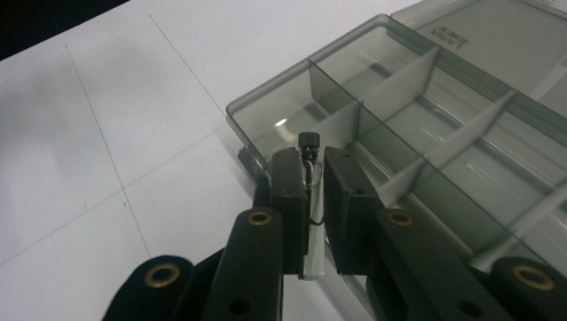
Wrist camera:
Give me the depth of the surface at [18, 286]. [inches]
7.4 inches
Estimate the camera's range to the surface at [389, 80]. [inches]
6.6 inches
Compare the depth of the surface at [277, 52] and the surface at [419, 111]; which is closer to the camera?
the surface at [419, 111]
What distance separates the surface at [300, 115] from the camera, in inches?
8.6 inches
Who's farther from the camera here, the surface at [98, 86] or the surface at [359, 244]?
the surface at [98, 86]
